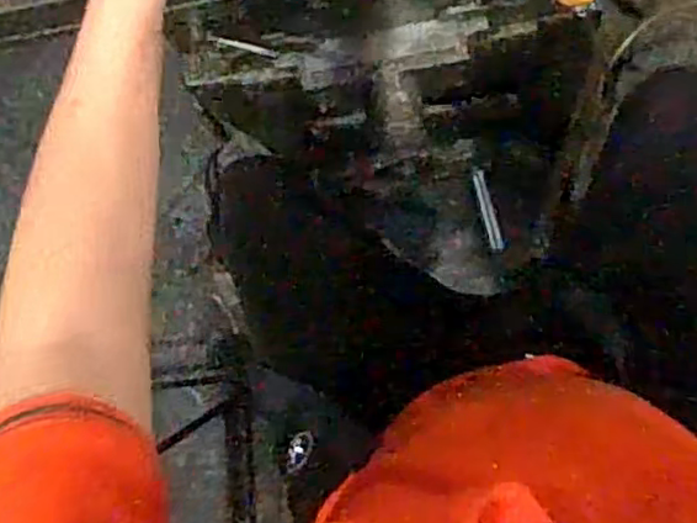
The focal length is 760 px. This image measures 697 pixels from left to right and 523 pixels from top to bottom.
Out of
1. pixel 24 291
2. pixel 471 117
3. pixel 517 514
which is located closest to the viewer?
pixel 517 514

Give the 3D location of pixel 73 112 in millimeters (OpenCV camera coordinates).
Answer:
(-139, -77, 396)

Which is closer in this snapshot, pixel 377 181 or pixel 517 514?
pixel 517 514

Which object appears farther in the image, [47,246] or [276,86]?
[276,86]

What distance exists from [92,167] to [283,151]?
0.318 meters

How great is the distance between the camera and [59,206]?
394 millimetres

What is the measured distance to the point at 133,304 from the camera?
1.363 feet

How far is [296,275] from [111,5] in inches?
13.99

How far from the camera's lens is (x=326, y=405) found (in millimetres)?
699

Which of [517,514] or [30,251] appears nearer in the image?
[517,514]

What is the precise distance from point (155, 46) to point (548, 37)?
37.2cm

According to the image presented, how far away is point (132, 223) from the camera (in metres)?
0.416

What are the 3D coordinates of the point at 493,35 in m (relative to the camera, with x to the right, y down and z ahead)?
(0.128, -0.200, 0.641)

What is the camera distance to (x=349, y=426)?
27.17 inches

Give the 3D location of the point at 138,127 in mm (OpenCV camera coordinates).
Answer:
(-113, -74, 418)

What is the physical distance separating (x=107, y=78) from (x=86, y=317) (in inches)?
4.80

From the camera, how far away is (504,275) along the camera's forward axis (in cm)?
70.7

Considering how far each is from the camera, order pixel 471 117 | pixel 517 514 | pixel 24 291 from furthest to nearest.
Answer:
pixel 471 117
pixel 24 291
pixel 517 514

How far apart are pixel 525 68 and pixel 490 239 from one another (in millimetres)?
162

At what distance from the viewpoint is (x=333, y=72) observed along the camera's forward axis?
0.666 metres

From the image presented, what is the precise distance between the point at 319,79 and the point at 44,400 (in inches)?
15.57

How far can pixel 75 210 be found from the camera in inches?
15.57

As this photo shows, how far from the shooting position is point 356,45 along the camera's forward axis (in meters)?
0.647
